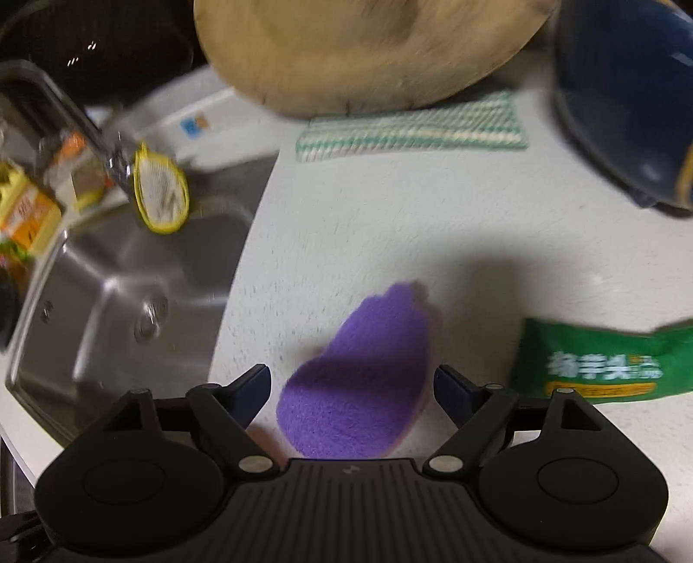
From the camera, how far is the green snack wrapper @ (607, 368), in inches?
In camera coordinates, the green snack wrapper @ (607, 368) has a depth of 5.5 inches.
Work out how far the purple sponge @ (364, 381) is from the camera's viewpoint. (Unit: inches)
The range from the camera to the purple sponge @ (364, 381) is 7.8 inches.
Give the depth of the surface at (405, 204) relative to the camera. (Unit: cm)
The range from the camera to the surface at (405, 204) is 25.6 centimeters.
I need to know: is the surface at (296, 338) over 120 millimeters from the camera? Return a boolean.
true
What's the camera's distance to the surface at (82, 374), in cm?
Along the camera's viewing axis, the surface at (82, 374) is 56.7 centimeters out.
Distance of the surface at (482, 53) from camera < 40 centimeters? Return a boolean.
true
